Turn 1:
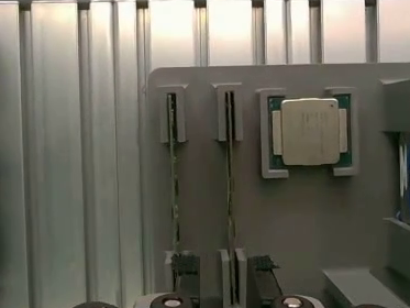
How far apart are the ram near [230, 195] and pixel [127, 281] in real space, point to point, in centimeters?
~9.6 centimeters
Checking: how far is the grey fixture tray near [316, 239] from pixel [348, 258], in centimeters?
~2.7 centimeters
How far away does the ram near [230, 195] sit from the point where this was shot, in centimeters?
~28.4 centimeters
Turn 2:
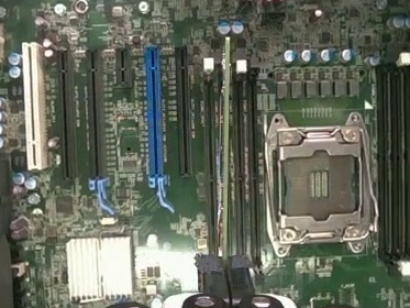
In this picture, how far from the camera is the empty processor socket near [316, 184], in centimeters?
~31.1 centimeters
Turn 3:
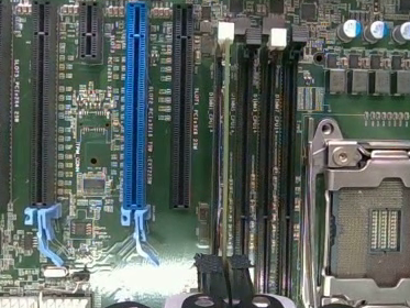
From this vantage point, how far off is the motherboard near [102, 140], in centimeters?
~19.8 centimeters
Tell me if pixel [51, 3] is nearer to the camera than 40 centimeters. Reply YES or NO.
YES
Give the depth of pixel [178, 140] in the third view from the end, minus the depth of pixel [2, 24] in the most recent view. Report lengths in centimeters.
8.4 centimeters
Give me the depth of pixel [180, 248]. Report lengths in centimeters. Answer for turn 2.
~31.4 centimeters
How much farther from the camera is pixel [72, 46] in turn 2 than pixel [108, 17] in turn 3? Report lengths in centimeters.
10.5 centimeters
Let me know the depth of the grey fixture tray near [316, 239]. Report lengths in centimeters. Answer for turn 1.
~29.9 centimeters
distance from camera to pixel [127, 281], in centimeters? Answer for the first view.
~30.5 centimeters
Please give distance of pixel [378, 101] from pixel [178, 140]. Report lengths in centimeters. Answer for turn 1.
~14.1 centimeters
